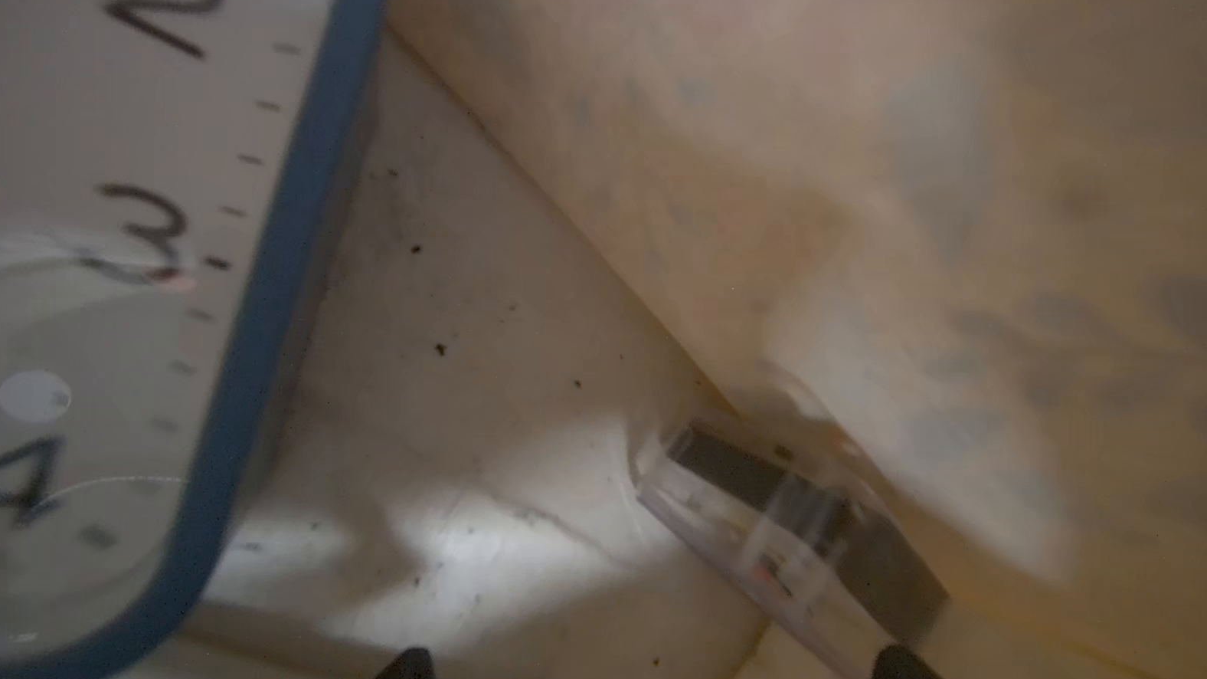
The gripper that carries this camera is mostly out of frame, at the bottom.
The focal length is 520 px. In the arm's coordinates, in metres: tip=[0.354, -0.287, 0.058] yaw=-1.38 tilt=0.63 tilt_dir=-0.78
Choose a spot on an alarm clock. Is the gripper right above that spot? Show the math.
Alarm clock: at (141, 75)
Where the gripper would land: (570, 582)
Gap right in the picture ~ -0.063 m
Gap up in the picture ~ 0.090 m
Picture right, in the arm's axes = (cos(yaw), sin(yaw)) = (cos(-1.38), sin(-1.38)) = (0.190, -0.982)
Picture up, in the arm's axes = (-sin(yaw), cos(yaw)) = (0.982, 0.190)
Move = gap right * picture right + gap up * picture up = -0.063 * (0.190, -0.982) + 0.090 * (0.982, 0.190) = (0.076, 0.079) m
Goal = tip + move = (0.354, -0.287) + (0.076, 0.079) = (0.430, -0.208) m
Length of the move = sqrt(0.076**2 + 0.079**2) = 0.110 m
Lined up (within 0.02 m)? 0.110 >= 0.02, so no
